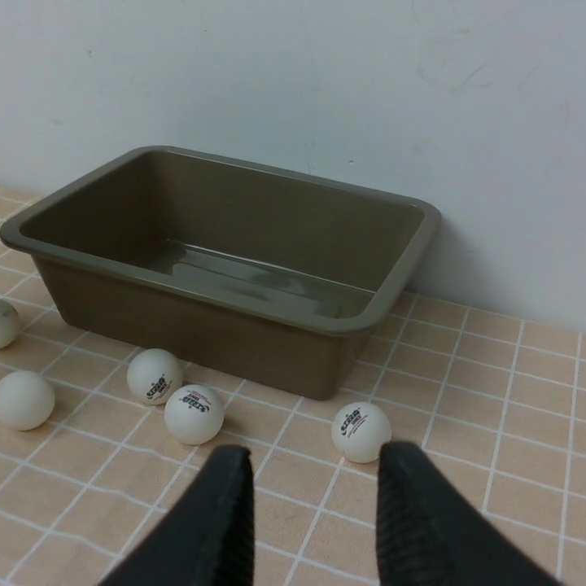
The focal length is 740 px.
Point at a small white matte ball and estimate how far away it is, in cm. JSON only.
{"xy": [360, 422], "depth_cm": 48.0}
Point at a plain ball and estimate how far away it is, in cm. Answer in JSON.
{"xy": [23, 393], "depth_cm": 49.5}
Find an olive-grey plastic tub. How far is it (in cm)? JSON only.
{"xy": [229, 261], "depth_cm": 72.1}
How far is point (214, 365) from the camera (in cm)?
57.0
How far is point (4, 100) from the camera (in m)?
0.782
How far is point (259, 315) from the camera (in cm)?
48.9
